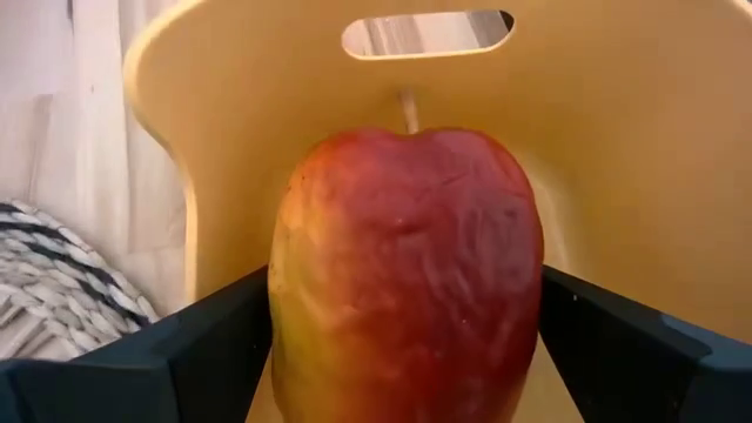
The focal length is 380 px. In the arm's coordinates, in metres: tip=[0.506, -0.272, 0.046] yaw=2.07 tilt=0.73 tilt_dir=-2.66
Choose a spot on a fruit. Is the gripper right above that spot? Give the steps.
Fruit: pixel (405, 276)
Going straight down, the gripper lands at: (411, 278)
Offset right in the picture ≈ -0.005 m
Offset up in the picture ≈ -0.007 m
Picture right, in the arm's axes = (cos(yaw), sin(yaw)) = (cos(2.07), sin(2.07)) = (-0.479, 0.878)
Picture up, in the arm's axes = (-sin(yaw), cos(yaw)) = (-0.878, -0.479)
Move = offset right × picture right + offset up × picture up = -0.005 × (-0.479, 0.878) + (-0.007) × (-0.878, -0.479) = (0.009, -0.001) m
Target = tip + move = (0.506, -0.272) + (0.009, -0.001) = (0.515, -0.273) m
Length of the move = √(0.009² + (-0.001)²) = 0.009 m
Lined up (within 0.02 m)? 0.009 < 0.02, so yes
